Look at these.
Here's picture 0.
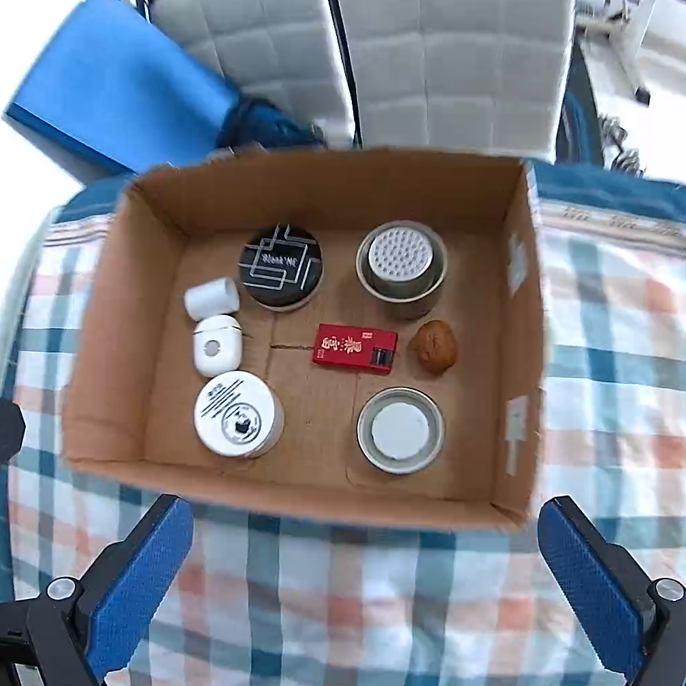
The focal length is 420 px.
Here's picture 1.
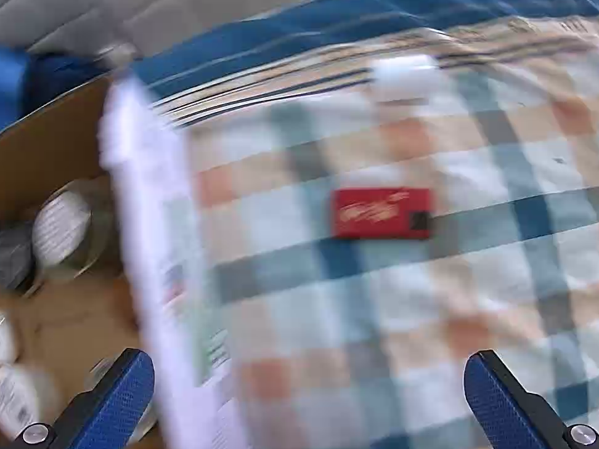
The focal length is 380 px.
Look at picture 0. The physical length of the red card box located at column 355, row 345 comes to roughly 7 cm.
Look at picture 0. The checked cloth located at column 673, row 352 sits 32 cm from the camera.
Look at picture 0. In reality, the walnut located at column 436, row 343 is 4 cm wide.
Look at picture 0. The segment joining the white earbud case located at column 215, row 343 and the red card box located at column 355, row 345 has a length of 12 cm.
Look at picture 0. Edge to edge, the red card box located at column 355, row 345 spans 4 cm.
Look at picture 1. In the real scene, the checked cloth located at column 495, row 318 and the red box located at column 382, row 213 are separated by 11 cm, point to point.
